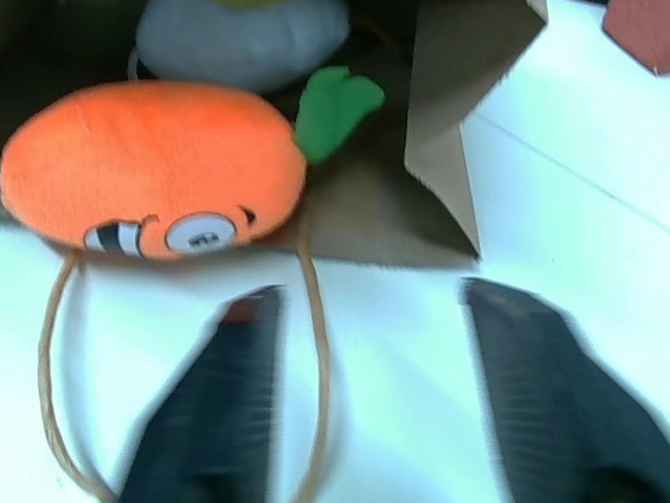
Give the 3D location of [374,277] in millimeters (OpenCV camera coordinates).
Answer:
(14, 9, 192)

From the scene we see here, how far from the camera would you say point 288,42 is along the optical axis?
195 millimetres

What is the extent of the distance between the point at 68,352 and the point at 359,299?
9.3 cm

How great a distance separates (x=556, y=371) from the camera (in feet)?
0.233

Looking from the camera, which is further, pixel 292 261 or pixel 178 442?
pixel 292 261

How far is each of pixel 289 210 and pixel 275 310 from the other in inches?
3.39

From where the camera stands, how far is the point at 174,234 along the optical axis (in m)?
0.157

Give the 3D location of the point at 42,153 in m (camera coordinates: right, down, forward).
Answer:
(-0.080, -0.027, 0.146)

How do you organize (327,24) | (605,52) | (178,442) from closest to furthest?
(178,442) < (327,24) < (605,52)

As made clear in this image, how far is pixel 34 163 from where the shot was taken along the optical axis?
146 millimetres

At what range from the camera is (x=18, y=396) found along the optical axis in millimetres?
155

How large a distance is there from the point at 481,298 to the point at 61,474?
0.122 metres

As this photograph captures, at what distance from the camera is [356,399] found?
16.3cm

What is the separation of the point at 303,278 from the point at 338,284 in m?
0.012

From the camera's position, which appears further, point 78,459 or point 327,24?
point 327,24

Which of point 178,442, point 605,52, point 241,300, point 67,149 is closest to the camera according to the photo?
point 178,442

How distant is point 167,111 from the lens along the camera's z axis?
155mm

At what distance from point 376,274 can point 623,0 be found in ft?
0.752

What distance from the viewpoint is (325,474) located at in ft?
0.492

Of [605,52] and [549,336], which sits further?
[605,52]

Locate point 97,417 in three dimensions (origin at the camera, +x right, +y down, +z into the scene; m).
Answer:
(-0.068, 0.047, 0.155)

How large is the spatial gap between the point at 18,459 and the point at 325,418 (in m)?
0.084

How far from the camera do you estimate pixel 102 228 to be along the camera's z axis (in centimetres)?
15.3
